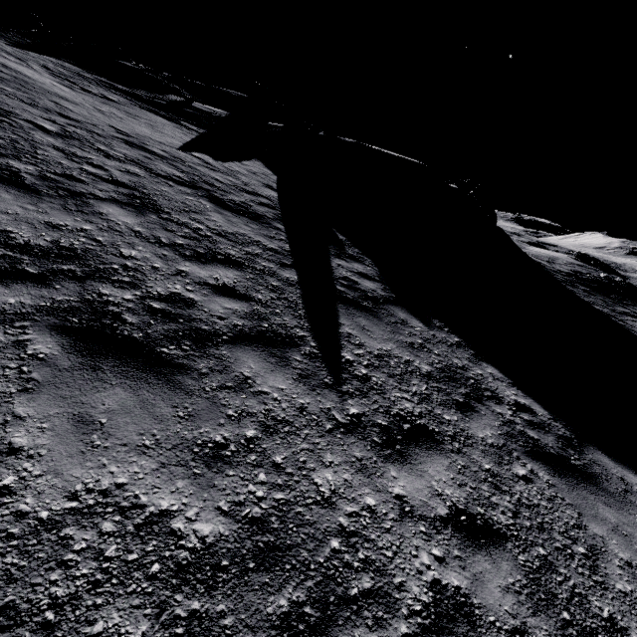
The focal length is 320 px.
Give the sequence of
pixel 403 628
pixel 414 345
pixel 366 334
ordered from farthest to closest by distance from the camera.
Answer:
pixel 414 345, pixel 366 334, pixel 403 628

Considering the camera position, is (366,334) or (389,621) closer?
(389,621)

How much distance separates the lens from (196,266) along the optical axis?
202 inches

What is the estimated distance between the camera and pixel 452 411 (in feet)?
15.0

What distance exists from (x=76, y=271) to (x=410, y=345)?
16.8ft

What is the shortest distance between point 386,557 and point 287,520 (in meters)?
0.85

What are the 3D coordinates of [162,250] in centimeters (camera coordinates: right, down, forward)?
(-250, -109, 511)

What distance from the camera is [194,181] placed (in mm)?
8992

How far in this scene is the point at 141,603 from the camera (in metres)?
1.78

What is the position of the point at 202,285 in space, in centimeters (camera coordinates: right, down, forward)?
(-172, -50, 473)

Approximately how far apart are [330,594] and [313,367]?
7.68ft

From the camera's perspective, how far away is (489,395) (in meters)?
5.41

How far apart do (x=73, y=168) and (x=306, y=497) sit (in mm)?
7628

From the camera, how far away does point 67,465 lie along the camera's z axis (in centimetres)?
219

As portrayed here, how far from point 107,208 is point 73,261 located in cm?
206

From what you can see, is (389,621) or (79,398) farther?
(79,398)

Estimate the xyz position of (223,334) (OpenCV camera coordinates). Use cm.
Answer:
(-119, 21, 398)

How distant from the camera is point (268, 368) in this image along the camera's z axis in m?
3.79

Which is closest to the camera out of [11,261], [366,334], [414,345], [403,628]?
[403,628]

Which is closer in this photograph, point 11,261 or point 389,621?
point 389,621

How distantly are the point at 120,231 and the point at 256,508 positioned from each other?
4.71 meters

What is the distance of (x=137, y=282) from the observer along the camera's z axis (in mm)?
4176

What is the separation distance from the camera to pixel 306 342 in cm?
456
